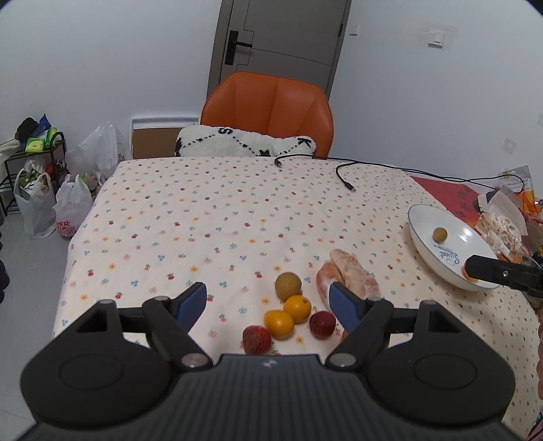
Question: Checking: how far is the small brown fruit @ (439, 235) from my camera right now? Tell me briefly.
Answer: 35.3 cm.

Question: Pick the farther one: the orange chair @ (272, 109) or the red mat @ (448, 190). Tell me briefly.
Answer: the orange chair

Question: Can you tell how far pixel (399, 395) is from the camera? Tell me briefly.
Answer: It's 4.2 cm away.

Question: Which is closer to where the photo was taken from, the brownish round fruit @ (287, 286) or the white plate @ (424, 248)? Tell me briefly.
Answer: The brownish round fruit.

